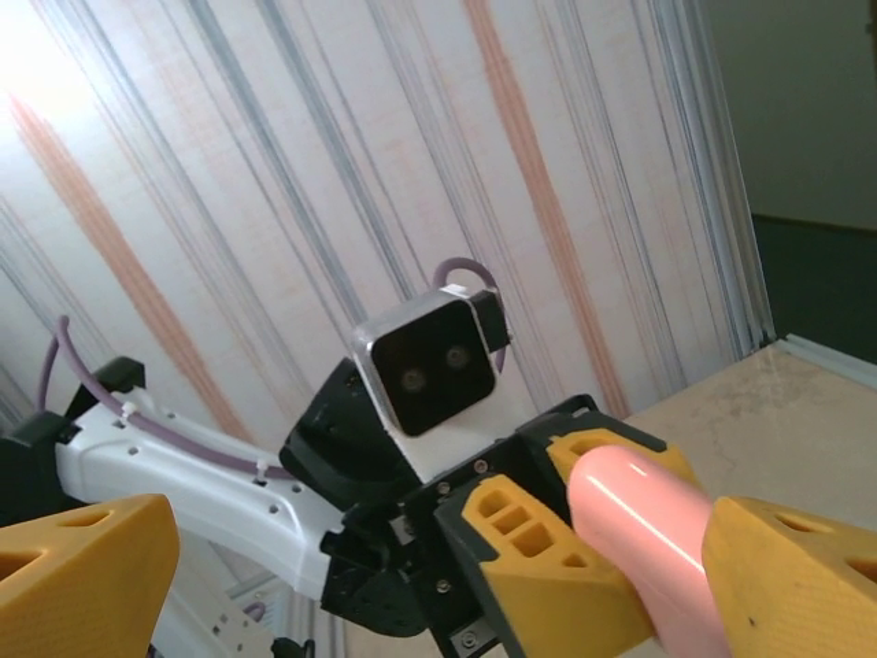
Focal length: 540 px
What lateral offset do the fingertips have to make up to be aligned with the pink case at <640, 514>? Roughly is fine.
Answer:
That's 4 cm right.
